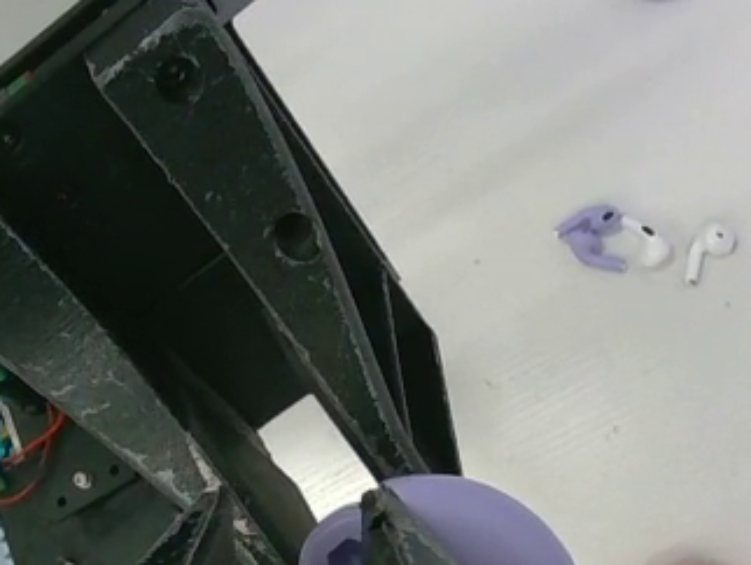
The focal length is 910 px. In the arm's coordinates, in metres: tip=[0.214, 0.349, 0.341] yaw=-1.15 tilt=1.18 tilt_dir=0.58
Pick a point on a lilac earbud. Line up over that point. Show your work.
Lilac earbud: pixel (593, 225)
Where the gripper would land: (314, 513)
Gap right in the picture ≈ 0.042 m
Gap up in the picture ≈ 0.186 m
Picture right, in the arm's axes = (cos(yaw), sin(yaw)) = (cos(-1.15), sin(-1.15)) = (0.408, -0.913)
Picture up, in the arm's axes = (-sin(yaw), cos(yaw)) = (0.913, 0.408)
Move = gap right × picture right + gap up × picture up = 0.042 × (0.408, -0.913) + 0.186 × (0.913, 0.408) = (0.187, 0.038) m
New position = tip + move = (0.214, 0.349) + (0.187, 0.038) = (0.401, 0.387) m
Distance to move = √(0.187² + 0.038²) = 0.191 m
Lined up before the move (within 0.02 m)? 0.191 ≥ 0.02, so no
